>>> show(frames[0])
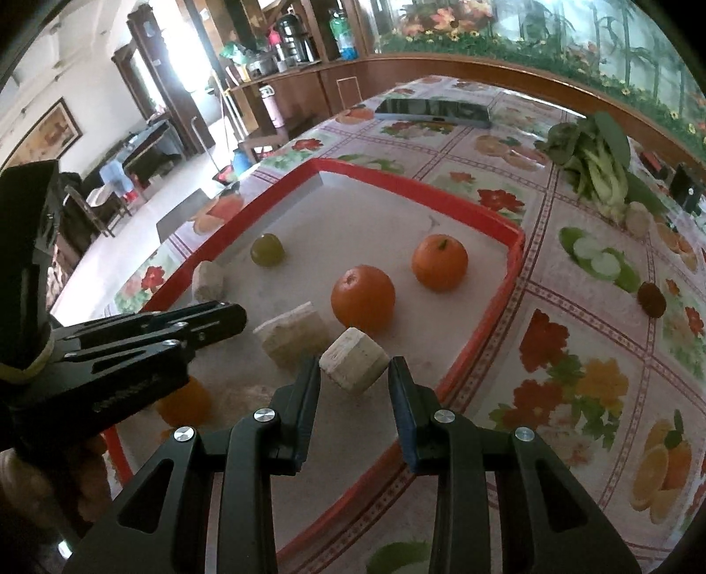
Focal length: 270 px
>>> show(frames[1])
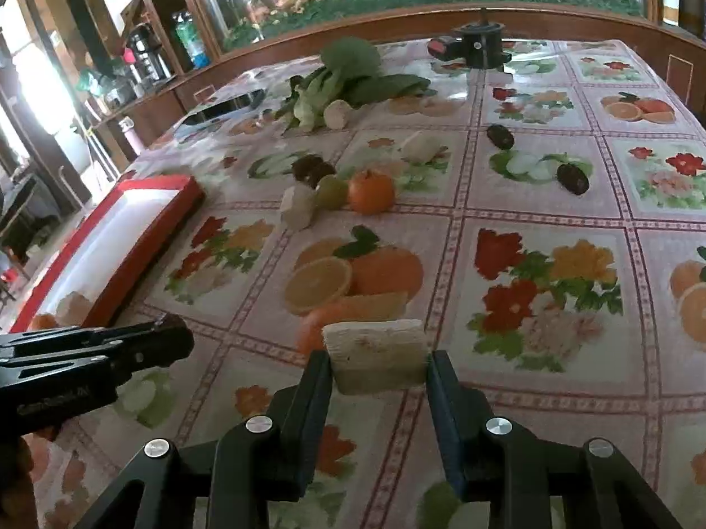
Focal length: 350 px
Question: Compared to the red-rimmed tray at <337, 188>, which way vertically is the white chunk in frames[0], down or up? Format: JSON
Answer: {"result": "down"}

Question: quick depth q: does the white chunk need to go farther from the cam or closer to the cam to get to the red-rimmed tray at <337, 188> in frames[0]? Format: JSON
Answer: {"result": "farther"}

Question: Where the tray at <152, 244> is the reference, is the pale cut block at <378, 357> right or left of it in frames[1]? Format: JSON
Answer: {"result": "right"}

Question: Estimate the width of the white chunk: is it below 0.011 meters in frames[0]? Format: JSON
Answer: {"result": false}

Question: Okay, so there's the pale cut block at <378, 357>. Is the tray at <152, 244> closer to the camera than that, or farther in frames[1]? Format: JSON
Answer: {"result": "farther"}

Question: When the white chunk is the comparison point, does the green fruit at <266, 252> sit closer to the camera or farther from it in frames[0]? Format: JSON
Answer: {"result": "farther"}

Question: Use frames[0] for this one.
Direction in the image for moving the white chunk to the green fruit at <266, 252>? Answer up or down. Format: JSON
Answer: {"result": "up"}

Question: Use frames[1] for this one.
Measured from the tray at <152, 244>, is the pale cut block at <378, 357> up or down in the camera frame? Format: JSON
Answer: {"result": "down"}

